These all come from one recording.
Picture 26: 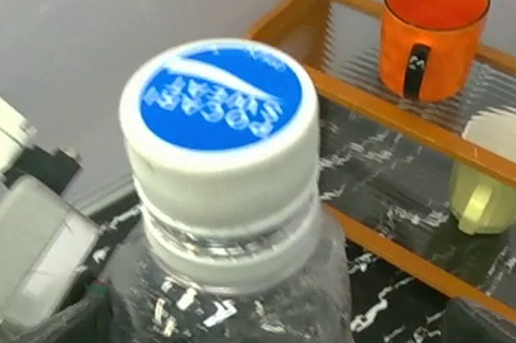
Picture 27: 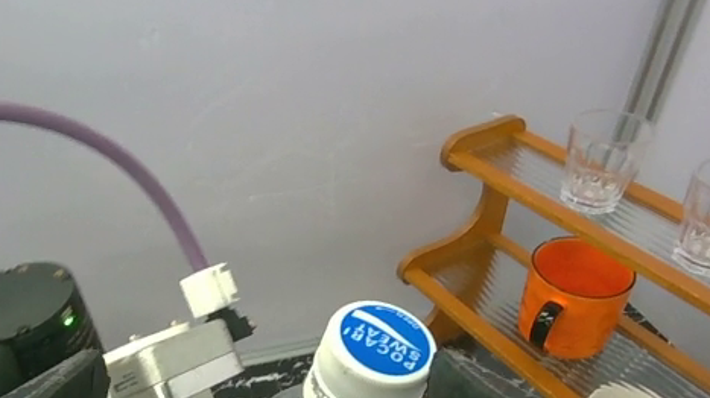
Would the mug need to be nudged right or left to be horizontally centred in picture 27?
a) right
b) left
b
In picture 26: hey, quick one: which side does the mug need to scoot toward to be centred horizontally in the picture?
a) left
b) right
a
